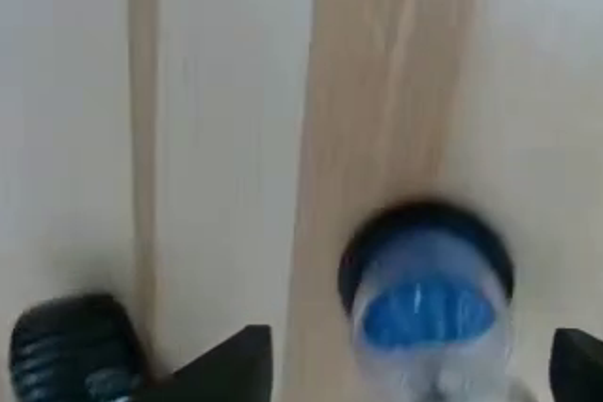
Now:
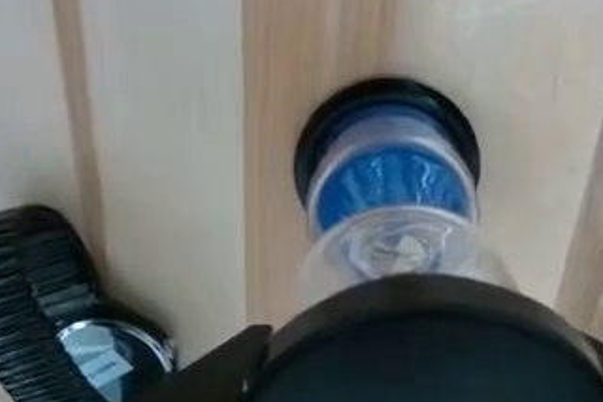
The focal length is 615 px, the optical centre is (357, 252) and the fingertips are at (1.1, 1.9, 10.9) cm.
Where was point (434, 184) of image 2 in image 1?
[472, 311]
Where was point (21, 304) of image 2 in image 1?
[74, 388]
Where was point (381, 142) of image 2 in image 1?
[425, 272]
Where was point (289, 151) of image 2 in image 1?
[335, 258]
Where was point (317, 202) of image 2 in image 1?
[362, 320]
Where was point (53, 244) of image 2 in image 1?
[106, 328]
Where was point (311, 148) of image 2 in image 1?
[358, 260]
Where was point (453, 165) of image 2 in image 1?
[491, 292]
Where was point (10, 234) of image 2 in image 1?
[70, 321]
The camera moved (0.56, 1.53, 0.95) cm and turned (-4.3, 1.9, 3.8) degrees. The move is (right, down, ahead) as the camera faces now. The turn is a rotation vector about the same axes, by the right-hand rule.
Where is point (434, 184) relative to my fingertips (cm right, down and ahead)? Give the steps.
Same point in image 1: (472, 311)
Lens distortion: small
With the camera's turn undone = (472, 311) rotated by (4.3, -1.9, -3.8) degrees = (453, 258)
Parallax in y = 258 - 184 = 74 px
Pixels from centre = 258 - 252 = 6 px
Depth = (focal length * move down - pixels from centre * move ahead) / parallax = (615 * 1.53 - 6 * 0.95) / 74 = (940.95 - 5.7) / 74 = 935.25 / 74 = 12.6 cm
Right of the camera = (x - centre x) * depth / focal length = (434 - 357) * 12.6 / 615 = 1.6 cm
Down from the camera = (y - centre y) * depth / focal length = (184 - 252) * 12.6 / 615 = -1.4 cm
Offset = (right, down, depth) - fingertips = (1.6, -1.4, 12.6) - (1.1, 1.9, 10.9) = (0.5, -3.3, 1.7) cm
Would the fingertips close on that exact spot? no
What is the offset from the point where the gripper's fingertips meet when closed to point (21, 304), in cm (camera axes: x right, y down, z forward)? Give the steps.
Same point in image 1: (74, 388)
Lens distortion: small
With the camera's turn undone = (74, 388) rotated by (4.3, -1.9, -3.8) degrees = (62, 361)
Parallax in y = 361 - 304 = 57 px
Pixels from centre = 361 - 252 = 109 px
Depth = (focal length * move down - pixels from centre * move ahead) / parallax = (615 * 1.53 - 109 * 0.95) / 57 = (940.95 - 103.55) / 57 = 837.4 / 57 = 14.7 cm
Right of the camera = (x - centre x) * depth / focal length = (21 - 357) * 14.7 / 615 = -8.0 cm
Down from the camera = (y - centre y) * depth / focal length = (304 - 252) * 14.7 / 615 = 1.2 cm
Offset = (right, down, depth) - fingertips = (-8.0, 1.2, 14.7) - (1.1, 1.9, 10.9) = (-9.1, -0.7, 3.8) cm
Would the fingertips close on that exact spot? no
